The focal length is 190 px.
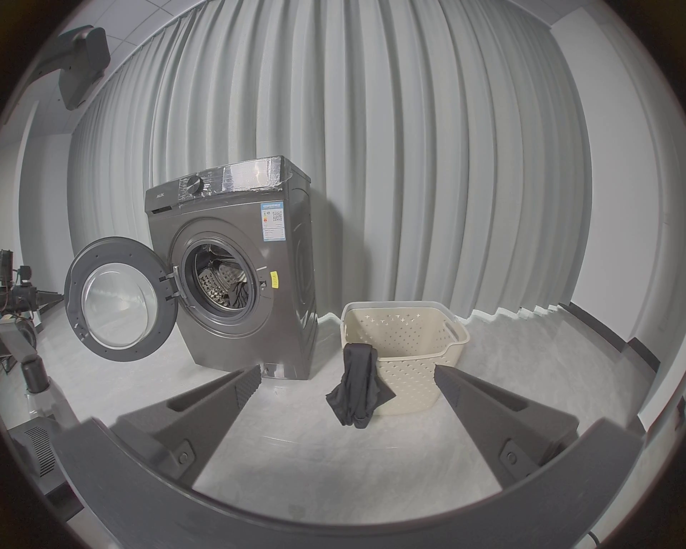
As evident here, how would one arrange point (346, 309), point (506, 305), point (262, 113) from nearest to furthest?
point (346, 309) → point (262, 113) → point (506, 305)

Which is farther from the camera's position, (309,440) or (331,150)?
(331,150)

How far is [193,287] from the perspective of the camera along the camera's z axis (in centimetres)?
61.3

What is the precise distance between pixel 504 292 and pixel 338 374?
125.8 centimetres

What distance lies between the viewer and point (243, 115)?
77.8 cm

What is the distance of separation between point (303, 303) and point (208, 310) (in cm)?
39.0

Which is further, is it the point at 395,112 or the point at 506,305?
the point at 506,305

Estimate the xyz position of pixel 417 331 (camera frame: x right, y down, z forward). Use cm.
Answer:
(30.2, 23.6, 71.5)

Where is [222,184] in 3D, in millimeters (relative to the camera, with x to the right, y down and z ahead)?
(-357, -264, 453)

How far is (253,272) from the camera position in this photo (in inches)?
22.27

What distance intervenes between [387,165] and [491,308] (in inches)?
45.95

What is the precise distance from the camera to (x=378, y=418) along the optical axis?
56.8cm

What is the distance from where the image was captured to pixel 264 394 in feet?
2.161

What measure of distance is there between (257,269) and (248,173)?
29.2 centimetres

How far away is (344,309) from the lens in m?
0.644

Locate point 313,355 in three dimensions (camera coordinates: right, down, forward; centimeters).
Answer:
(-15.5, 41.5, 89.8)

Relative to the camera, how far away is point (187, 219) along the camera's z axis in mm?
492

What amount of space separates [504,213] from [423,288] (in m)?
0.690

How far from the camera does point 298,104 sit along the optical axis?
744 millimetres

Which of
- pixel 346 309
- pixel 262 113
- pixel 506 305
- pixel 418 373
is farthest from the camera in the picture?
pixel 506 305

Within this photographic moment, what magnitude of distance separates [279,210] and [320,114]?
2.467 feet

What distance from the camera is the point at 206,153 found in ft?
2.835

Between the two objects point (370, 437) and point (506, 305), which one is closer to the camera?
point (370, 437)
